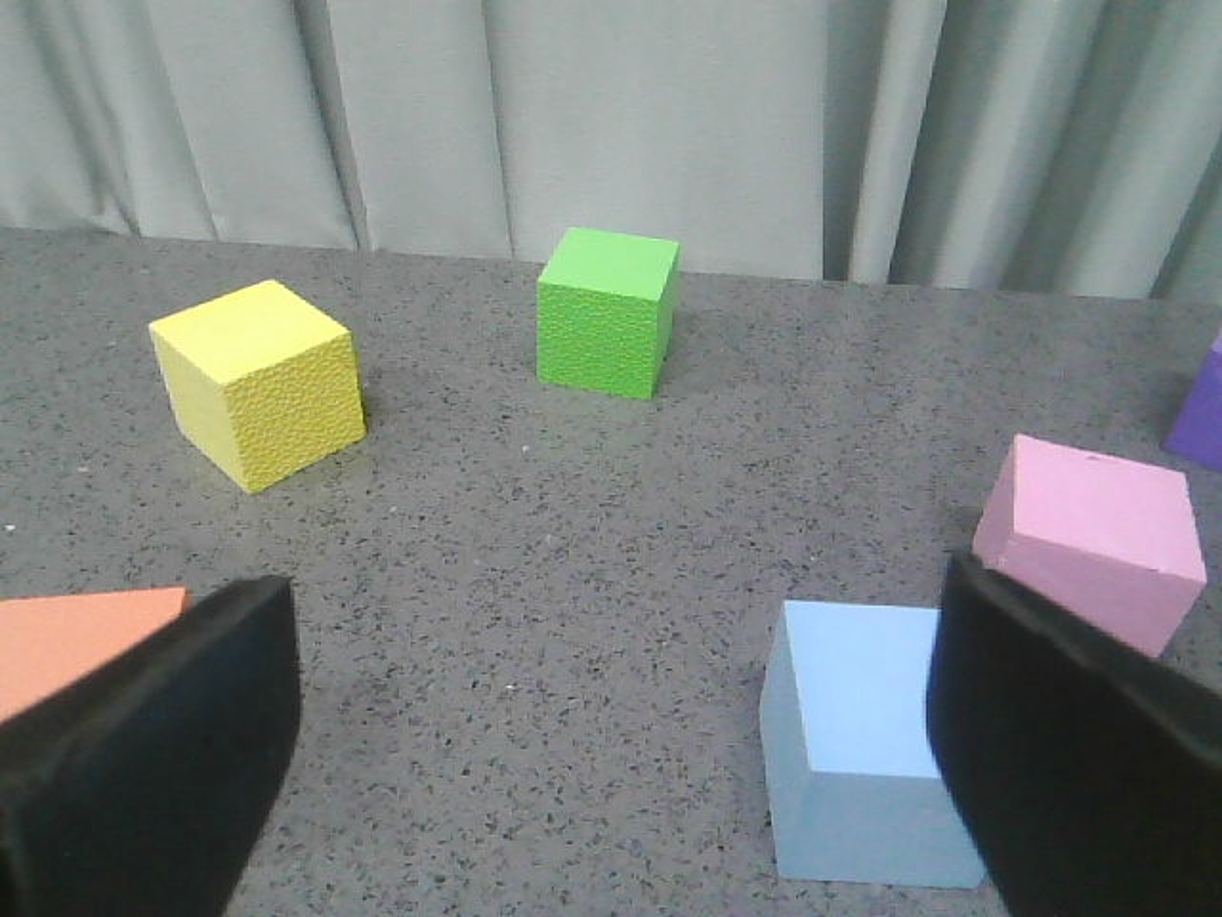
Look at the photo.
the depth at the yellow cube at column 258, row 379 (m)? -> 0.387m
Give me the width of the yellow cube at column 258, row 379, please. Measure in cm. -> 8.9cm
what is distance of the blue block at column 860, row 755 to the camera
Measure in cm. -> 25.9cm
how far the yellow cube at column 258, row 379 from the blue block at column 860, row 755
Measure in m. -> 0.272m
